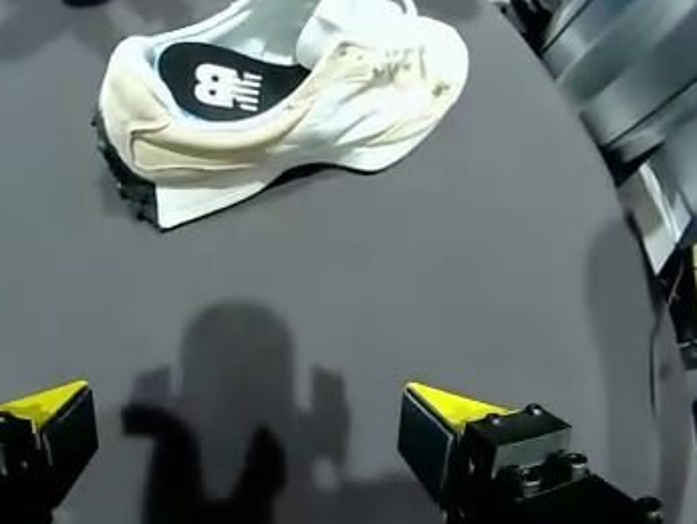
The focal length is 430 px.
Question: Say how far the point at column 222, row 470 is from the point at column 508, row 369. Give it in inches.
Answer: 9 inches

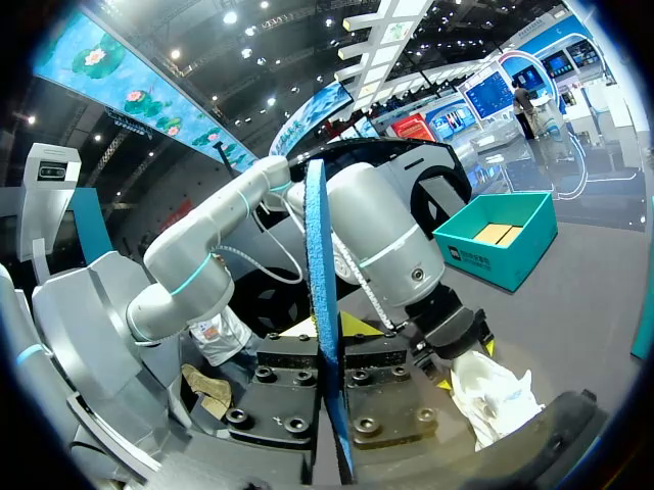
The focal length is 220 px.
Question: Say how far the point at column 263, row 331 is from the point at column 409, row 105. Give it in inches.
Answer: 332 inches

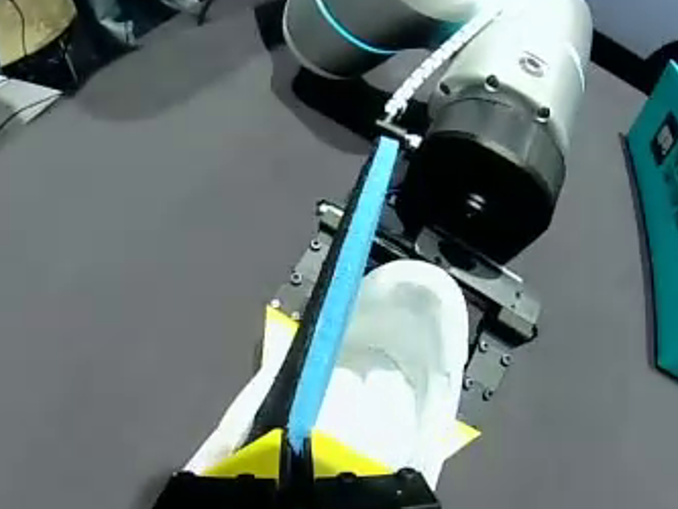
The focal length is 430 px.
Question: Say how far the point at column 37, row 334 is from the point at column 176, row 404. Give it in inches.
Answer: 4 inches

